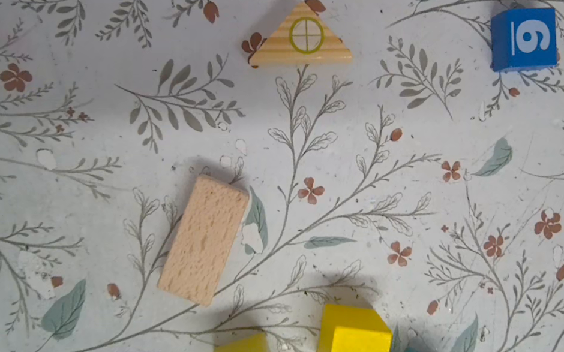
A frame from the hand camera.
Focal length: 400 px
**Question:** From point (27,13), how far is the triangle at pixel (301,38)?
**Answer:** ~144 mm

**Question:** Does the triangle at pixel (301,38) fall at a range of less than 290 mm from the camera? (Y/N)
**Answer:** Y

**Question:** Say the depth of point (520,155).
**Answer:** It's about 238 mm away.

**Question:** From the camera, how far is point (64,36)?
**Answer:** That's 218 mm.

